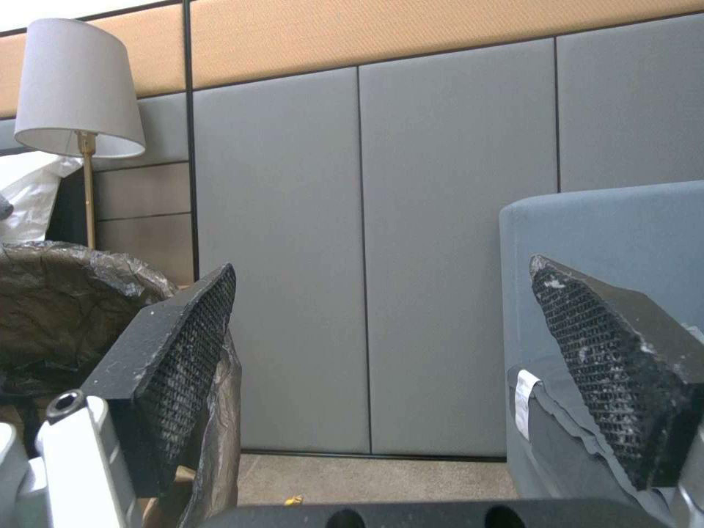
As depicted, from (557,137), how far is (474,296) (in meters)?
0.325

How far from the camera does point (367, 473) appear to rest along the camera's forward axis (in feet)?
3.016

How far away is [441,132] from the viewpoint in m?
0.837

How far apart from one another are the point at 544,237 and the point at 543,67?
0.332 meters

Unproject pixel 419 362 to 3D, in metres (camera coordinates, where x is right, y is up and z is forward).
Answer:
(0.168, -0.183, 0.904)

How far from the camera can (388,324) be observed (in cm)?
91.0

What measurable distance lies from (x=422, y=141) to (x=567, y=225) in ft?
1.146

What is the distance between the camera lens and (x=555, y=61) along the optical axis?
776 millimetres

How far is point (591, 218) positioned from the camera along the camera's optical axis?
0.620 m

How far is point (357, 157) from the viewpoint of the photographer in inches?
34.73

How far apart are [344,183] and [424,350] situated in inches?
14.68

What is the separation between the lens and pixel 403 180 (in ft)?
2.839

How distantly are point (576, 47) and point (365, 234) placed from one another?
1.826 ft

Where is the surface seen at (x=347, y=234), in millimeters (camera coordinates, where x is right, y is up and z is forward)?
(-16, 60, 908)

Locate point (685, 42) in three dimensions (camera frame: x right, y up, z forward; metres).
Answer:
(0.683, 0.345, 0.728)

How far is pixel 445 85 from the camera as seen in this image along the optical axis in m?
0.824

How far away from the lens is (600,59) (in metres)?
0.759

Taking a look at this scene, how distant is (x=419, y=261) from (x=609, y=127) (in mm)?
468
